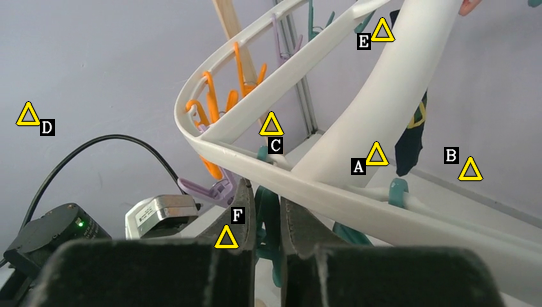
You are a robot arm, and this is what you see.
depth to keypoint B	58 cm
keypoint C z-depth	51 cm
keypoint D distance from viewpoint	54 cm
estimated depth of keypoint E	57 cm
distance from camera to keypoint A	14 cm
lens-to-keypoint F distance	8 cm
